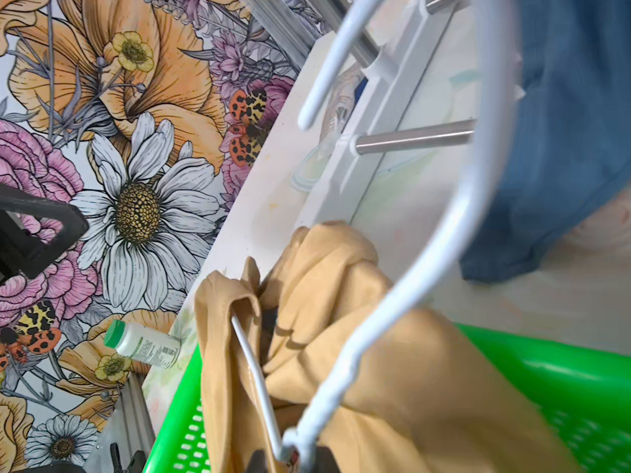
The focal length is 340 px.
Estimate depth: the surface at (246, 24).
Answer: 687 mm or so.
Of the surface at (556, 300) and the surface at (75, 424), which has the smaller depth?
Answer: The closer one is the surface at (556, 300).
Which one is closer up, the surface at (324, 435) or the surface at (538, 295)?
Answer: I'd say the surface at (324, 435).
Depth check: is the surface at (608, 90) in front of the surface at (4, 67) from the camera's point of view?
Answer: Yes.
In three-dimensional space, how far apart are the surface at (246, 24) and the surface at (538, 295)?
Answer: I get 687 mm.
